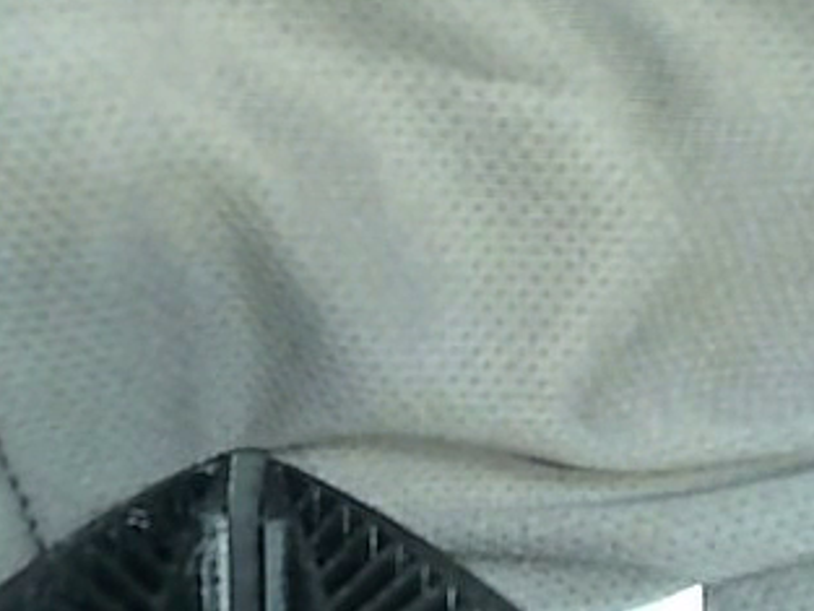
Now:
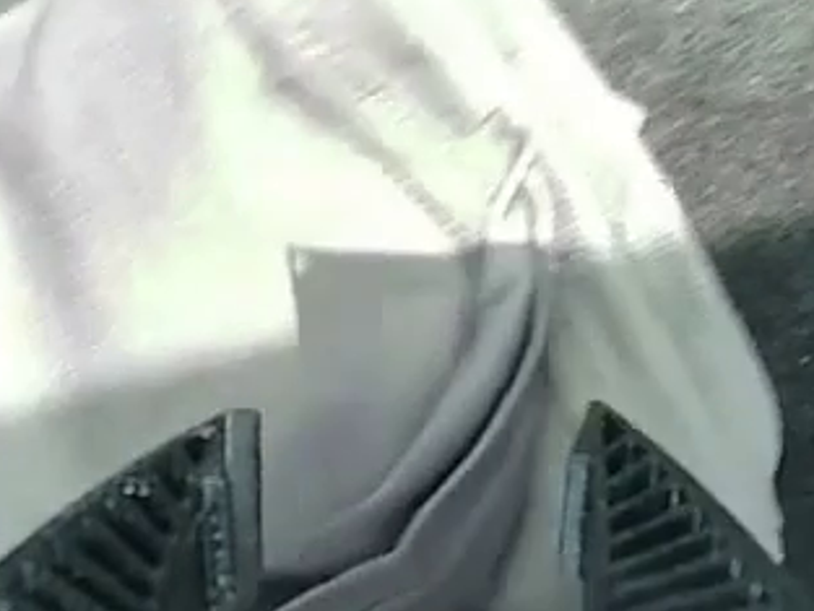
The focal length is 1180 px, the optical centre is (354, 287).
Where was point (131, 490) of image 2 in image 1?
on the gripper
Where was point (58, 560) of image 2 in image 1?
on the gripper
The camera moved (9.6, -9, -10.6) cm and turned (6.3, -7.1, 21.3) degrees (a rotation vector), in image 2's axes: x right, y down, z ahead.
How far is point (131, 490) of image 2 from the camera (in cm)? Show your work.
Same point in image 1: it moves with the camera, so can't triangulate
Depth ~ 11.4 cm
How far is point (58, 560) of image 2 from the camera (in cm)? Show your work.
Same point in image 1: it moves with the camera, so can't triangulate
Depth ~ 10.2 cm
